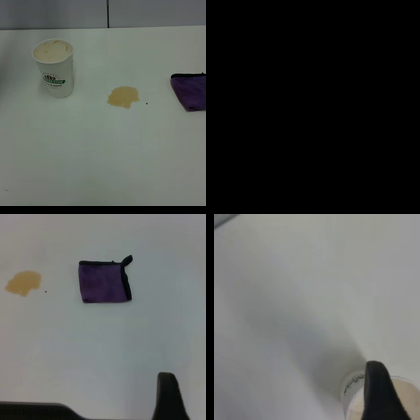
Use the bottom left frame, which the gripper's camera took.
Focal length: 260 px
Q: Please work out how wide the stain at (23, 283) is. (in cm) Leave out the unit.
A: 7
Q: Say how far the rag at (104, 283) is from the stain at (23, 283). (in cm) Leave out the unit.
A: 19
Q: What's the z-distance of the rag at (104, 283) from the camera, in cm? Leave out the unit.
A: 60
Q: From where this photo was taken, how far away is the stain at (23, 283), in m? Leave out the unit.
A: 0.60
